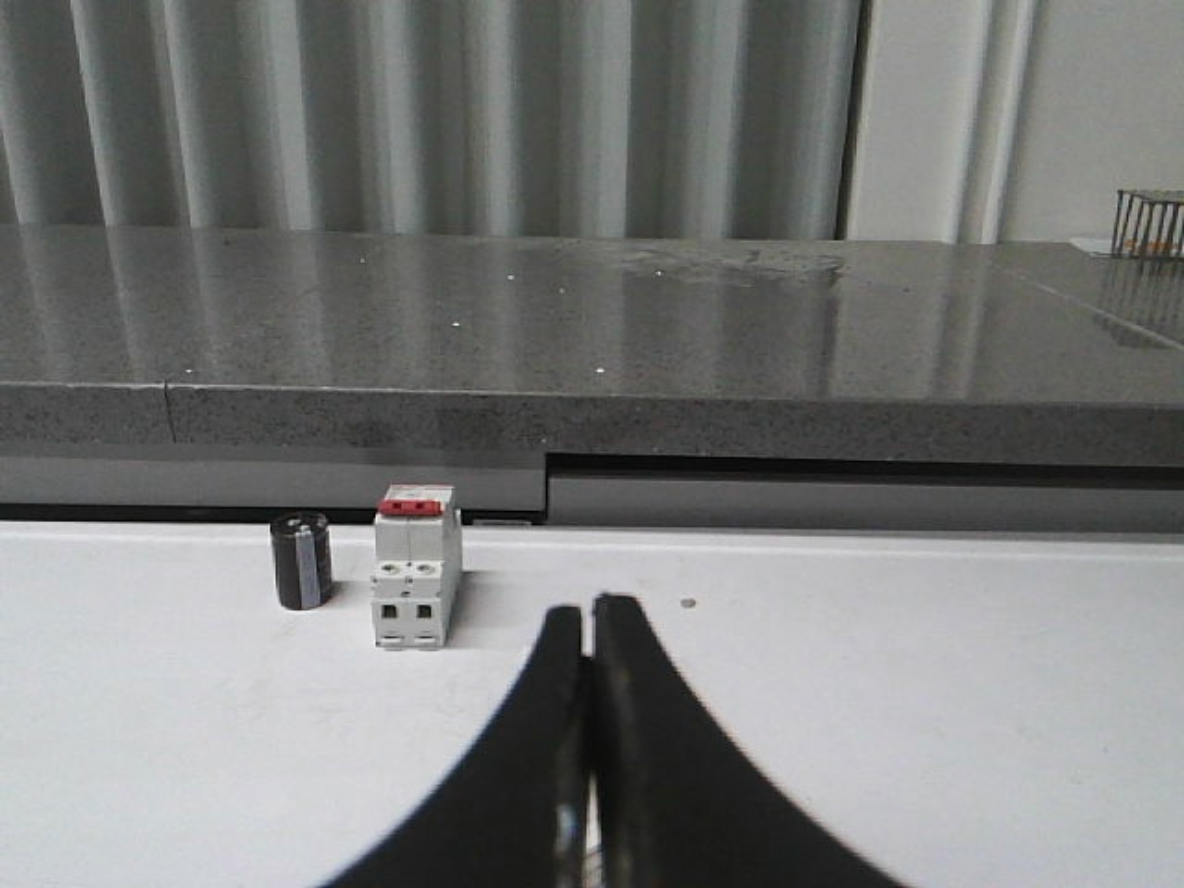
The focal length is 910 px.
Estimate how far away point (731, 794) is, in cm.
7.2
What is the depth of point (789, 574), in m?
0.532
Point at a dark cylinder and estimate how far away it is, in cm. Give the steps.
Pixel: (298, 531)
Edges: (297, 512), (307, 608)
Size in pixels = √((307 − 297)² + (608 − 512)²) = 97 px
Actual size ≈ 5.1 cm
Depth = focal length × actual size / size in pixels = 910 × 5.1 / 97 = 47.8 cm
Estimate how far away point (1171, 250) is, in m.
0.996
